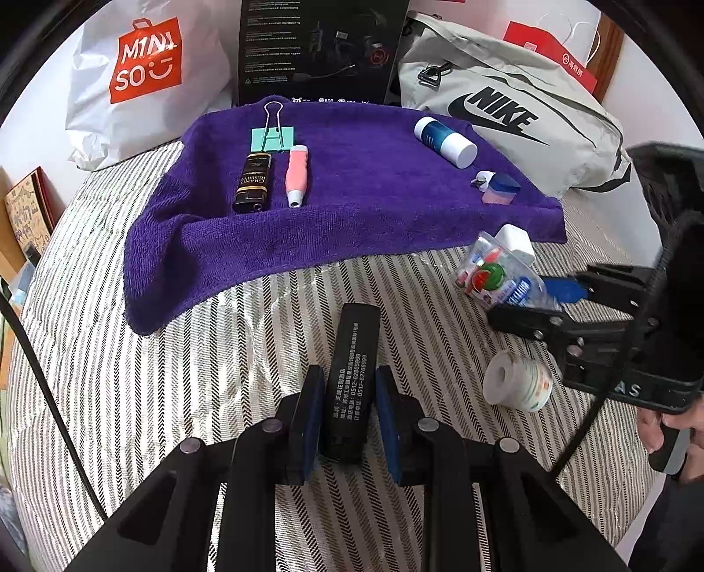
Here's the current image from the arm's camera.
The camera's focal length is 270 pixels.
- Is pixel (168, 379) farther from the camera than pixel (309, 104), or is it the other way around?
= pixel (309, 104)
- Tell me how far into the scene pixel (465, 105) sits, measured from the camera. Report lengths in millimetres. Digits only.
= 267
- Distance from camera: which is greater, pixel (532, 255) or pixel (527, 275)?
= pixel (532, 255)
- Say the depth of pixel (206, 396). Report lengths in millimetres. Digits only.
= 113
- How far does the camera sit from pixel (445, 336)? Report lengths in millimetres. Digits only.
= 149
